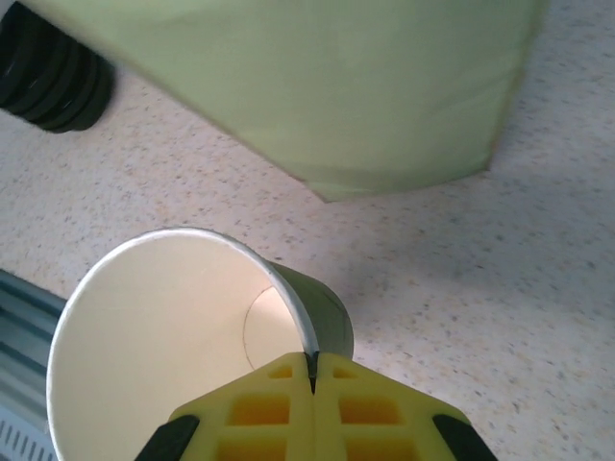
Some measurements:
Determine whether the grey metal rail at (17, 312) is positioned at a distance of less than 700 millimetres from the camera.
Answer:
yes
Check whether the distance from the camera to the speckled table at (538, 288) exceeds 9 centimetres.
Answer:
yes
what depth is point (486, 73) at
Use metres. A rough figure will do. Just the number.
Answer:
0.12
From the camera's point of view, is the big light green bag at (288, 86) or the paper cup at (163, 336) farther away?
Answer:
paper cup
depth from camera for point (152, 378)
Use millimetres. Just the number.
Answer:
142
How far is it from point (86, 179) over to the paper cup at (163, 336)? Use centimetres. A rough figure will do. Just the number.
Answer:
27
